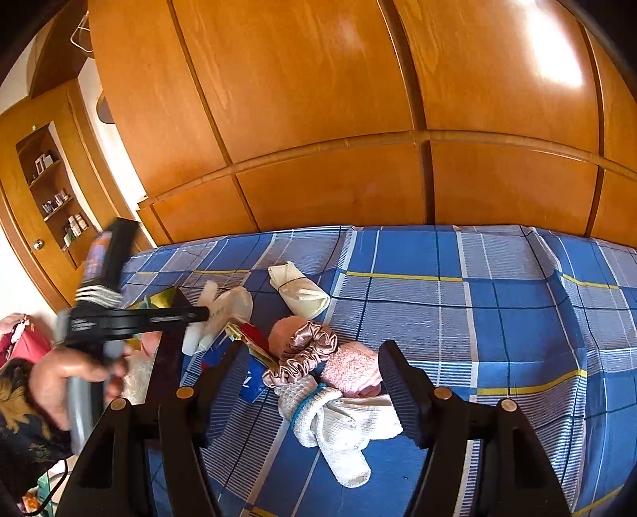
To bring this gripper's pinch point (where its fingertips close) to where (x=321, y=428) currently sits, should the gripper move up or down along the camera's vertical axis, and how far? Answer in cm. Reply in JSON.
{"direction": "down", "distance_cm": 7.9}

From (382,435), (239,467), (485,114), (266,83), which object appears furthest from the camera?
(266,83)

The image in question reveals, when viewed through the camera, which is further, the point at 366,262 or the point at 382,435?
the point at 366,262

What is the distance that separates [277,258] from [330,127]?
24.6cm

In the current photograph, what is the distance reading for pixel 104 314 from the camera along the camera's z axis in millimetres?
132

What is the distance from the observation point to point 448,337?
0.759 ft

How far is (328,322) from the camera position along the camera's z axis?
0.957 ft

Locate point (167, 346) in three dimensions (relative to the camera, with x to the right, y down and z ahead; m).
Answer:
(-0.199, 0.093, 0.281)

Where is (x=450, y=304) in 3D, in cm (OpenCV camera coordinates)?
(16.5, 3.2, 26.2)

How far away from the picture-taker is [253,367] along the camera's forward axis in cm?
23.1

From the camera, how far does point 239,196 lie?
1.695 feet

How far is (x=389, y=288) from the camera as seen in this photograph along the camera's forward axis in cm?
30.6

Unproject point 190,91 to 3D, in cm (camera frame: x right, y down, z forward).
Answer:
(-25.7, -39.0, 35.1)

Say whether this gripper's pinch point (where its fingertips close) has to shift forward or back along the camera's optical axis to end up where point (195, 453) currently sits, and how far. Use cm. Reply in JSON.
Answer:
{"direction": "back", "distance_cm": 8.2}

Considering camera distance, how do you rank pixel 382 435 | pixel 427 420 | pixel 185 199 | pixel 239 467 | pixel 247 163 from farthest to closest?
pixel 185 199 > pixel 247 163 > pixel 239 467 > pixel 382 435 > pixel 427 420

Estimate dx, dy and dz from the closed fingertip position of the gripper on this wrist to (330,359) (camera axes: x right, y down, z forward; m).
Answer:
(0.014, 0.037, 0.082)

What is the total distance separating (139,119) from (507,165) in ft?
2.690

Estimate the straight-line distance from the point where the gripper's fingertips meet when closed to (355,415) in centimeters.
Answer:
8.7

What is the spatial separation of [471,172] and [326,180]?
261mm

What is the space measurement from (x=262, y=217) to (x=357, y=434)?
1.573 ft

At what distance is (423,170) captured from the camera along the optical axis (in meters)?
0.353

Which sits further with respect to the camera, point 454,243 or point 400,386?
point 454,243

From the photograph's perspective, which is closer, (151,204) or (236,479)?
(236,479)

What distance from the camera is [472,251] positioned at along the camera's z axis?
12.07 inches

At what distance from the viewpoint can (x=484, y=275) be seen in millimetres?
274

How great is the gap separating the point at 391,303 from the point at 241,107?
16.76 inches

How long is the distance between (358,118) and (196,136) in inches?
13.78
